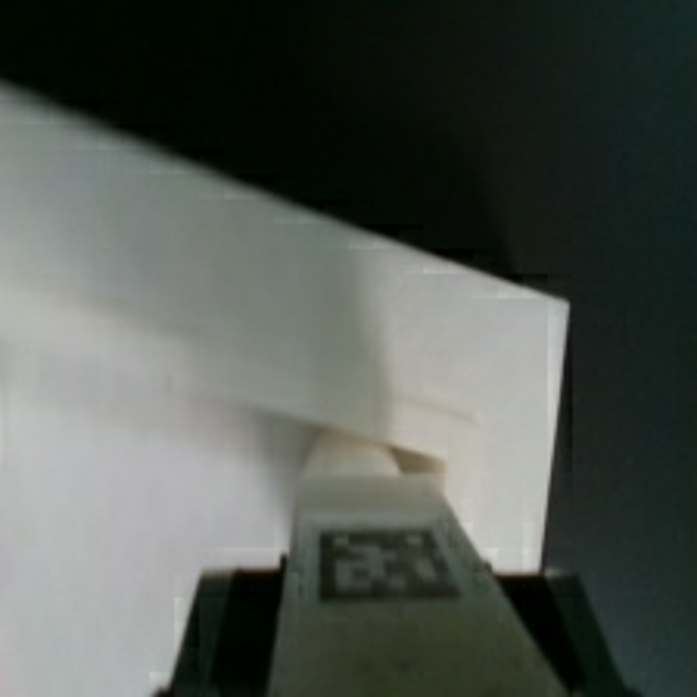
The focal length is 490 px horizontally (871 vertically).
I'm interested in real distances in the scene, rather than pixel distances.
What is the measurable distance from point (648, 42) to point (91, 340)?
16.0 centimetres

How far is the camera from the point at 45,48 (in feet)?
0.430

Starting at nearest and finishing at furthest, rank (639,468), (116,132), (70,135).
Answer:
(70,135), (116,132), (639,468)

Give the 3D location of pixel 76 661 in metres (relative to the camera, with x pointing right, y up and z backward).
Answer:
(-0.081, -0.052, -0.144)

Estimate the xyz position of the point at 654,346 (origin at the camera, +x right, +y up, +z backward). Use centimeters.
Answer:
(9.4, -0.1, -15.4)

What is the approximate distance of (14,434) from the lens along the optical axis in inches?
5.39

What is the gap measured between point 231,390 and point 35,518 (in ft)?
0.228

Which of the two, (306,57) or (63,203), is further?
(306,57)

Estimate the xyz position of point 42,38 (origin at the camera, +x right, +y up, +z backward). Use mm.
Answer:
(-83, 46, -131)

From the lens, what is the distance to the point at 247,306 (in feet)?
0.374

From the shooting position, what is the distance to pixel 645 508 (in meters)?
0.158

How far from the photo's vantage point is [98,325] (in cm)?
11.1

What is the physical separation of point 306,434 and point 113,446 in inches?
2.14

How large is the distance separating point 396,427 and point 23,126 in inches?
3.60

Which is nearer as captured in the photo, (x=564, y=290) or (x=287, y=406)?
(x=287, y=406)

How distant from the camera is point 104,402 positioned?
0.139 m

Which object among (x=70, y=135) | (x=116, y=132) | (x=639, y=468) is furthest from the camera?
(x=639, y=468)

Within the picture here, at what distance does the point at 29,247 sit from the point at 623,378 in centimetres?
16.3

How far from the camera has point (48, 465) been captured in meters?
0.139

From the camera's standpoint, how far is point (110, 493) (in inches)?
5.55

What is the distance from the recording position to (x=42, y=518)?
0.459 feet

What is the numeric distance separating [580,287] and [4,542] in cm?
17.4

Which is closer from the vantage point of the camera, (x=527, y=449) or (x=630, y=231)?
(x=527, y=449)
